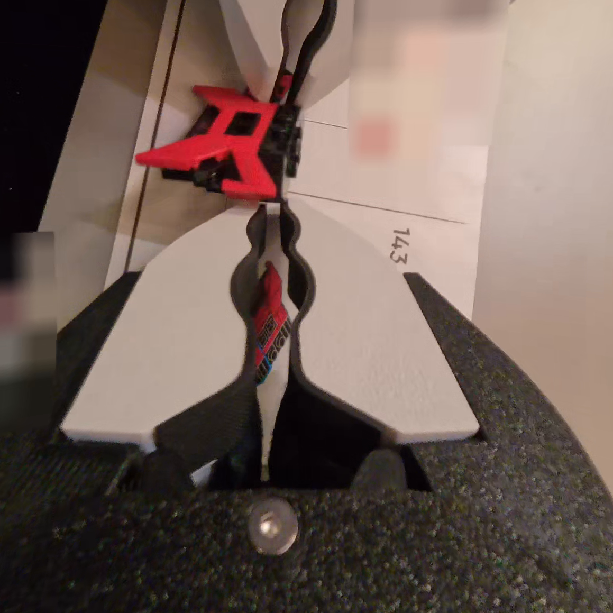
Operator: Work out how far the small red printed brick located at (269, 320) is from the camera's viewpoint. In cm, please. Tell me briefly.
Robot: The depth is 14.7cm.
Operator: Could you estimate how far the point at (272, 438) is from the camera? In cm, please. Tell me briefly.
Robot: Maybe 15.0cm.
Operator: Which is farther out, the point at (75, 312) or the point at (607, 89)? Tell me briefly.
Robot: That's the point at (607, 89).
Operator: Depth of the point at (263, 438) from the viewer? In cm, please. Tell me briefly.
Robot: Approximately 14.9cm.
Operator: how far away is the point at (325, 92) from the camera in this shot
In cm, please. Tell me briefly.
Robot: Close to 12.9cm.
